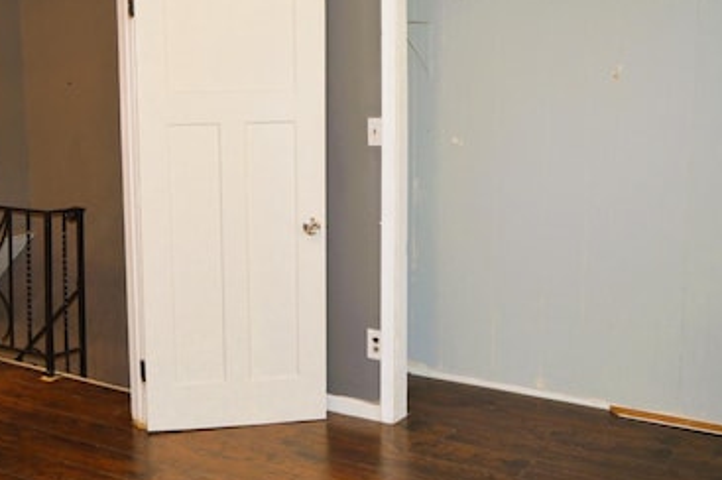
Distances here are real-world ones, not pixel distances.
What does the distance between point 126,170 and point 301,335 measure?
1.03 m

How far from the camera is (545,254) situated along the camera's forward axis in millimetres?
4396

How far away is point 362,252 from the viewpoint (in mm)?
4073

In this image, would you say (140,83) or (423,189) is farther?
(423,189)

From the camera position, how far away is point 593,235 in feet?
14.0

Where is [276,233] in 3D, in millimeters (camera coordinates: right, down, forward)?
(-358, -29, 3944)

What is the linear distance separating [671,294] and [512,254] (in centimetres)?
71

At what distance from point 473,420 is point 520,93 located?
1479mm

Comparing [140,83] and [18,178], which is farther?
[18,178]

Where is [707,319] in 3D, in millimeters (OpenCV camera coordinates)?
(1419, 327, 4075)

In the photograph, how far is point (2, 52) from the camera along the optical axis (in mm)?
6360

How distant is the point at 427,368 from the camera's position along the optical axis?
4777mm

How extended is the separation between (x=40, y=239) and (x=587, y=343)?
405cm

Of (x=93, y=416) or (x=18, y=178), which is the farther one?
(x=18, y=178)

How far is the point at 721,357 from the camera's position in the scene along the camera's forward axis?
406cm

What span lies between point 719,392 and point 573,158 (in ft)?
3.74

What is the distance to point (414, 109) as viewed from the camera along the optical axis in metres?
4.63

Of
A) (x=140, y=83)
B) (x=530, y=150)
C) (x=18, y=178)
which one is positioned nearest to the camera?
(x=140, y=83)

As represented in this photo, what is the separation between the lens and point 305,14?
3.82 metres

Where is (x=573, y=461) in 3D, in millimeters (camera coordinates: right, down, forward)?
(815, 857, 3778)

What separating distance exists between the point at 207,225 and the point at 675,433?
2127 millimetres

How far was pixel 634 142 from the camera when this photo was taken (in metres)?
4.13

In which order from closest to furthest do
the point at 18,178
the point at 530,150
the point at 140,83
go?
the point at 140,83 < the point at 530,150 < the point at 18,178
